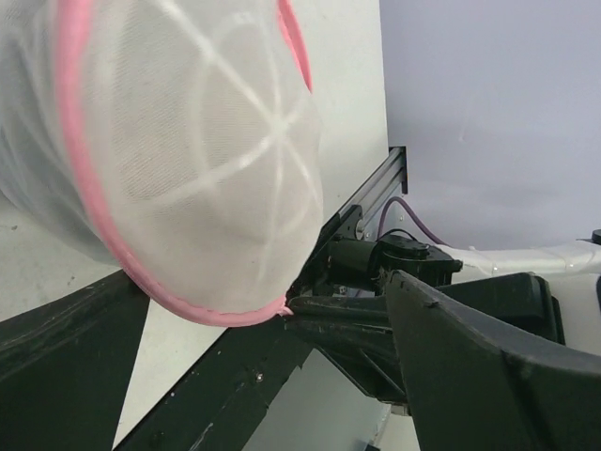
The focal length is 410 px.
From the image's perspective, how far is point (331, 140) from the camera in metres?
0.507

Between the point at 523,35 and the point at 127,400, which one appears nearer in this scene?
the point at 127,400

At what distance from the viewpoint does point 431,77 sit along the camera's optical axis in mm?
651

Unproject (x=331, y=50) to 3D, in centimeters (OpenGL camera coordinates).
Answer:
(3.6, 20.6, -48.2)

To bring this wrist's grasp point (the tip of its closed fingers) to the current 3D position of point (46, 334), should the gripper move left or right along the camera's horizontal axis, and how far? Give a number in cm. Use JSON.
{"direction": "left", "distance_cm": 4.1}

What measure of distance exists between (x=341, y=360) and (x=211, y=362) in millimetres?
174

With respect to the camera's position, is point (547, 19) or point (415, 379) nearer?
point (415, 379)

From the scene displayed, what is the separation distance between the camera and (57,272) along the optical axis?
22.9 cm

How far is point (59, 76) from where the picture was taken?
0.094 m

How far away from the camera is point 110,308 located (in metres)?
0.113

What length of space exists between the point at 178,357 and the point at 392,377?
0.597 feet

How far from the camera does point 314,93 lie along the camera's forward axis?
0.457m

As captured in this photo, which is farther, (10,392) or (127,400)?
(127,400)

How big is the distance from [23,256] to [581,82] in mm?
669

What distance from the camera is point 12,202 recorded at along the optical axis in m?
0.202

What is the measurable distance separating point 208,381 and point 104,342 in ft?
0.890

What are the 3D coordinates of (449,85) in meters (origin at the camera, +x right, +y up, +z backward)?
(0.231, 0.217, -0.646)

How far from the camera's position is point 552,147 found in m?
0.619

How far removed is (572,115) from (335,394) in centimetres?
52.8

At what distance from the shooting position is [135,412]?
0.291 meters

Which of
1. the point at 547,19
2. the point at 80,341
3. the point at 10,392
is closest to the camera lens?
the point at 10,392

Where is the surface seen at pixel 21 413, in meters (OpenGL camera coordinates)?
(-0.054, -0.036, -0.074)

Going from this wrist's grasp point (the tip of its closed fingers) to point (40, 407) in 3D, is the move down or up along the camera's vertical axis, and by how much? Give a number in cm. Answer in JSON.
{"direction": "down", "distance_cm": 1.9}

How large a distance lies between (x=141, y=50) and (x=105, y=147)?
0.027 metres

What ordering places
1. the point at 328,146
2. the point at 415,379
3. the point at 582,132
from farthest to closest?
1. the point at 582,132
2. the point at 328,146
3. the point at 415,379

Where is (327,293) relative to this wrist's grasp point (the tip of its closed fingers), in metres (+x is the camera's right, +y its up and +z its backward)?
(0.046, -0.067, -0.367)

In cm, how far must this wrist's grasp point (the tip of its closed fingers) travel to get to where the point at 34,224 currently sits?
15.0
